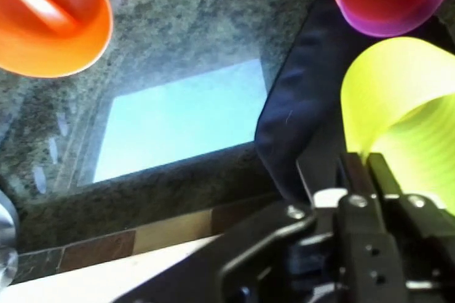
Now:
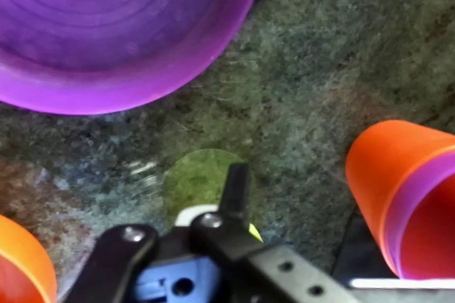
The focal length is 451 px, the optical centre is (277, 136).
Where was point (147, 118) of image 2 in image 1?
out of view
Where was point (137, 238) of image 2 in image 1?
on the gripper
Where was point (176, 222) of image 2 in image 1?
out of view
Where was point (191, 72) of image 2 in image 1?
out of view
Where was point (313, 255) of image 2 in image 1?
[291, 7]
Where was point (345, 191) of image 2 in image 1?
out of view
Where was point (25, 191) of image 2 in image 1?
out of view
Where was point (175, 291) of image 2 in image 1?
on the gripper
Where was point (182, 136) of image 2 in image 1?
out of view
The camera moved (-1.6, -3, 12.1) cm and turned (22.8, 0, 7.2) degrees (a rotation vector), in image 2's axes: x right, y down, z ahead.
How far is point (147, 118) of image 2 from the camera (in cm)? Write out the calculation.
In image 1: out of view, so can't triangulate
Depth by eye ≈ 25.6 cm
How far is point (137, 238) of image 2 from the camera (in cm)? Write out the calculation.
In image 1: it moves with the camera, so can't triangulate
Depth by eye ≈ 10.8 cm
